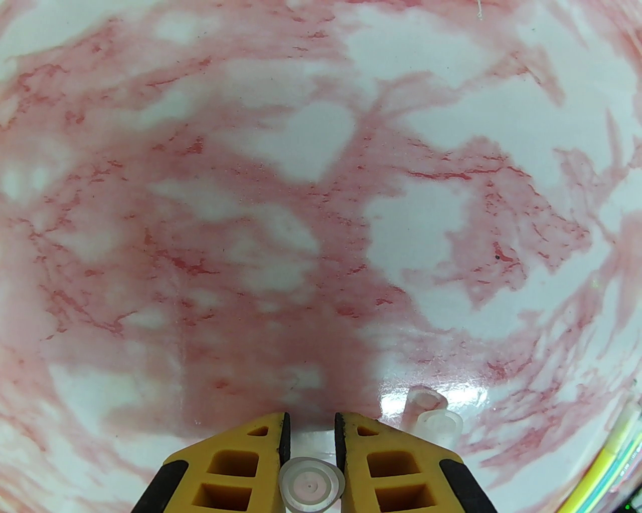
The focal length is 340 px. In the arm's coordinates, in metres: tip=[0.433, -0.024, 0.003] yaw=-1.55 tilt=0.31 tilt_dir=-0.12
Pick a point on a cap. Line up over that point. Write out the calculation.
Cap: at (311, 483)
Going straight down, the gripper lands at: (293, 415)
Offset right in the image ≈ 0.002 m
Offset up in the image ≈ 0.001 m
Image right, in the arm's axes = (cos(yaw), sin(yaw)) = (cos(-1.55), sin(-1.55)) = (0.021, -1.000)
Image up, in the arm's axes = (-sin(yaw), cos(yaw)) = (1.000, 0.021)
Move = offset right × image right + offset up × image up = 0.002 × (0.021, -1.000) + 0.001 × (1.000, 0.021) = (0.001, -0.002) m
Target = tip + move = (0.433, -0.024) + (0.001, -0.002) = (0.434, -0.026) m
Length of the move = √(0.001² + (-0.002)²) = 0.002 m
Already lined up (within 0.02 m)? 0.002 < 0.02, so yes
